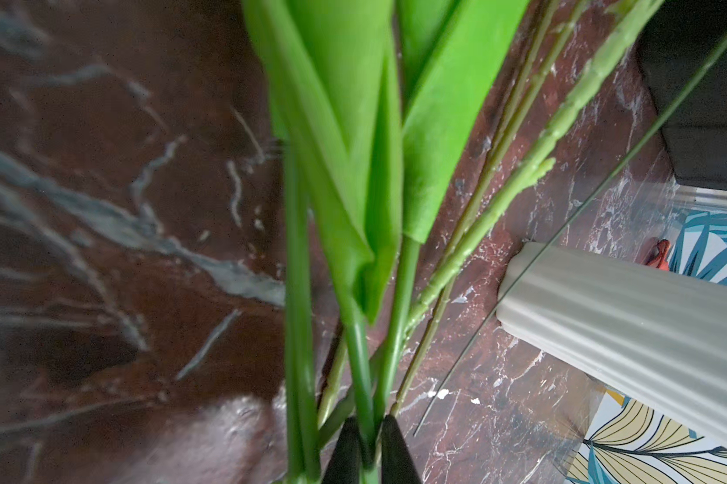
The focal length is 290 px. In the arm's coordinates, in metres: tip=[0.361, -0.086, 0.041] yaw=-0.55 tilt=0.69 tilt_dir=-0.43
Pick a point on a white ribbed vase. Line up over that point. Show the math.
White ribbed vase: pixel (633, 327)
Going straight down, the gripper lands at: (336, 389)
Offset right in the picture ≈ 0.109 m
Offset up in the picture ≈ 0.010 m
Picture right, in the arm's axes = (cos(yaw), sin(yaw)) = (cos(-0.55), sin(-0.55)) = (0.853, -0.523)
Picture up, in the arm's axes = (-sin(yaw), cos(yaw)) = (0.523, 0.853)
Move = offset right × picture right + offset up × picture up = 0.109 × (0.853, -0.523) + 0.010 × (0.523, 0.853) = (0.098, -0.048) m
Goal = tip + move = (0.361, -0.086) + (0.098, -0.048) = (0.459, -0.134) m
Distance to move = √(0.098² + (-0.048)²) = 0.109 m
Lined up already (within 0.02 m)? 0.109 ≥ 0.02, so no
